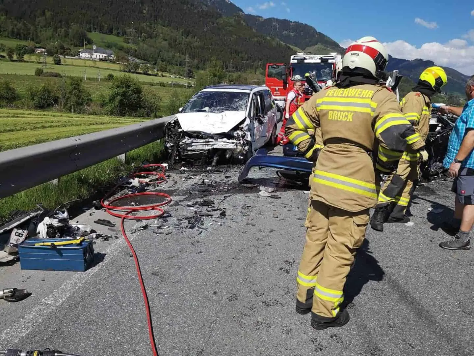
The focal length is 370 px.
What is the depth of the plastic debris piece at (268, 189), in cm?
671.1
